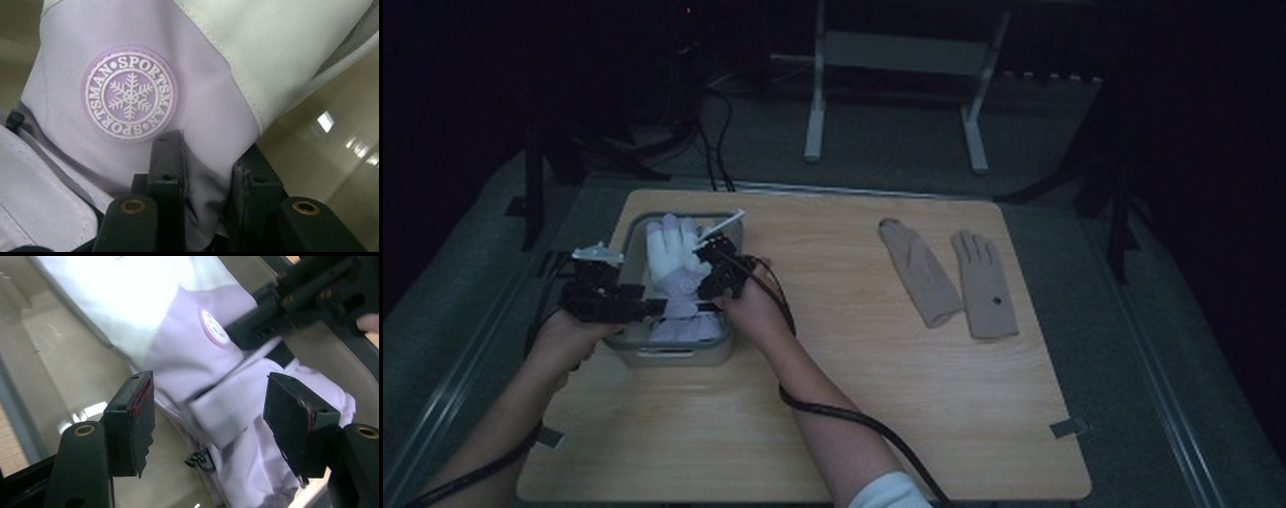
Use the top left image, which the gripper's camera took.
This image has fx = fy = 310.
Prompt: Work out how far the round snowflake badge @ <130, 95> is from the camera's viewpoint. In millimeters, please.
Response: 82

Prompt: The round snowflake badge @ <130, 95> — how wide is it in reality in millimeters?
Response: 24

